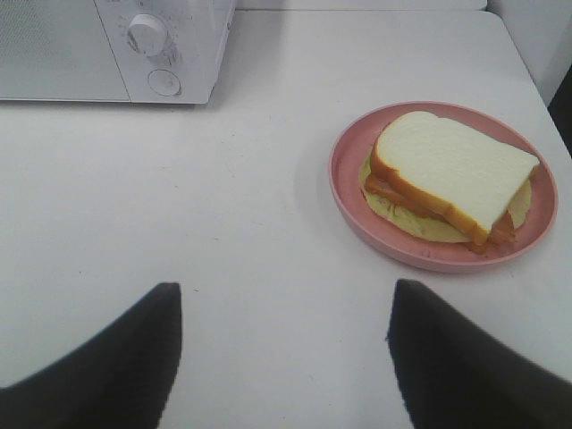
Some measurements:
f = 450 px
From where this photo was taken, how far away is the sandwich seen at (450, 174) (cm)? Approximately 39.0 cm.
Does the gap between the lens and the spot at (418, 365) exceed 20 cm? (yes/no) no
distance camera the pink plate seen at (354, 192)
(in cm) The depth is 43.6 cm.
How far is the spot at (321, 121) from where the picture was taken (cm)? It's about 52.5 cm away.
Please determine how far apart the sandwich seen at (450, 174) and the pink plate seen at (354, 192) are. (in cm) roughly 9.0 cm
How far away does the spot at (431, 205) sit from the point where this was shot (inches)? I'd estimate 15.0 in.
